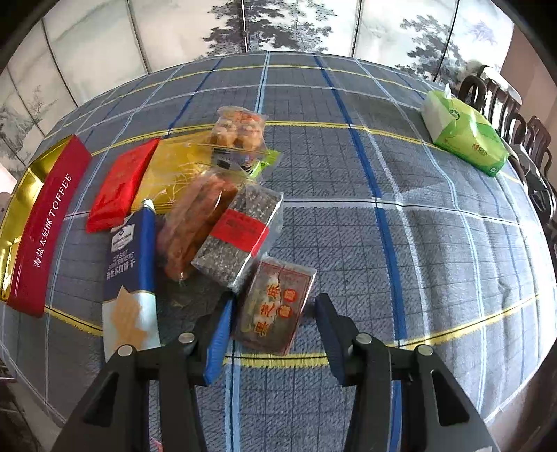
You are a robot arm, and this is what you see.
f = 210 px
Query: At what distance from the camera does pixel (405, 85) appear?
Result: Around 0.301 m.
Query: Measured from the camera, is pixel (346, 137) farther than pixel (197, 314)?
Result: Yes.
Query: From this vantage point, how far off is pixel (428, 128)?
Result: About 0.215 m from the camera.
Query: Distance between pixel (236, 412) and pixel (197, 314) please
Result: Around 0.068 m, point to point.
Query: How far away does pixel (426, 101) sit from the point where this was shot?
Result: Estimated at 0.207 m.
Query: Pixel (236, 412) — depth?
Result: Its depth is about 0.097 m.
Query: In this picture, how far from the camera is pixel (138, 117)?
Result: Approximately 0.240 m.
